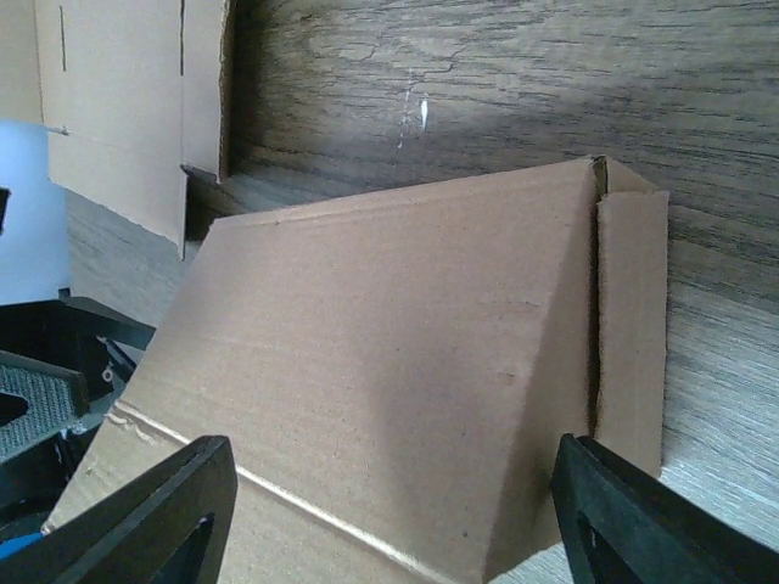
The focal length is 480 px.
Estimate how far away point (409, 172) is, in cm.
20.9
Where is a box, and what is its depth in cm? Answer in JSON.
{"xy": [125, 78], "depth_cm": 38.8}
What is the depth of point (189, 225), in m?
0.35
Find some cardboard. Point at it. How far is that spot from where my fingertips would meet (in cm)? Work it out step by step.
Where the fingertips would meet: at (395, 463), depth ≈ 9.5 cm
Cardboard: at (393, 352), depth ≈ 11.4 cm
Forward = object depth - fingertip depth = 11.4 - 9.5 = 1.9 cm
Right of the fingertips ≈ 0.0 cm
Down from the fingertips ≈ -2.0 cm
Distance = sqrt(forward^2 + right^2 + down^2) = sqrt(1.9^2 + 0.0^2 + (-2.0)^2) = 2.8 cm
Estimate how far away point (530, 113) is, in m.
0.17
